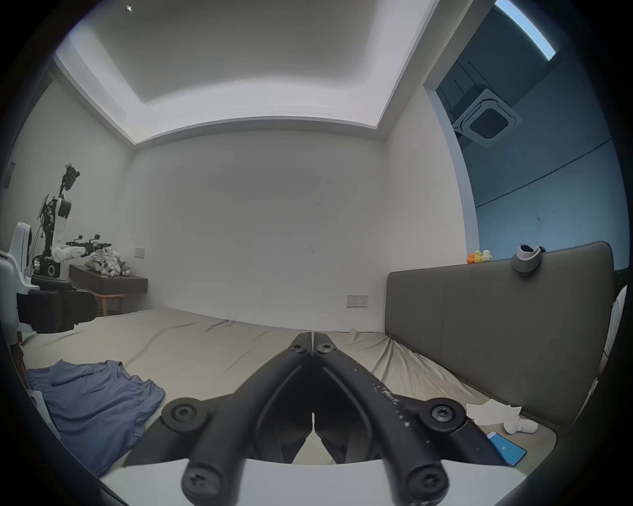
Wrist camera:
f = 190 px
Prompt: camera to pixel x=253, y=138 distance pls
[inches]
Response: 62.3 inches

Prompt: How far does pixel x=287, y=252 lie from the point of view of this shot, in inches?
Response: 58.0 inches

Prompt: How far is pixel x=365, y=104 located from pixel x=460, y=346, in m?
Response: 1.973 meters

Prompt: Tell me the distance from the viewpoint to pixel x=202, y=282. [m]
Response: 1.394 meters

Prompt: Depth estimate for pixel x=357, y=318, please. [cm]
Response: 144.2 centimeters

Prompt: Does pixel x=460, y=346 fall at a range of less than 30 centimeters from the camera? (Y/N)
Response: N

